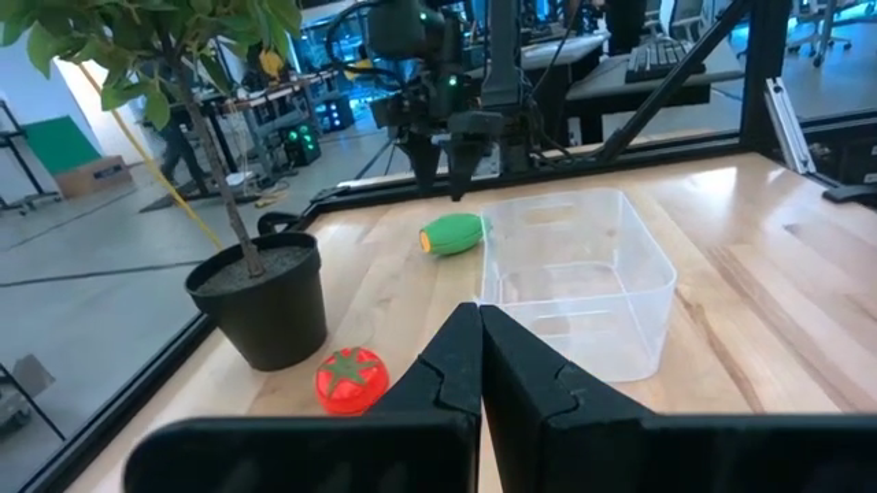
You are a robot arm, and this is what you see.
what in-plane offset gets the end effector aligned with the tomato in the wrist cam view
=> Left: 7.8 centimeters; down: 14.1 centimeters.
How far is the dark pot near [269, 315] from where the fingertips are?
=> 31.5 centimeters.
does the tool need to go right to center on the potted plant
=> No.
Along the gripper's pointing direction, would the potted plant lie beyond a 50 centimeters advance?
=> No.
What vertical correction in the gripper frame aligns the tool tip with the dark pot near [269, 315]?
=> Down: 12.6 centimeters.
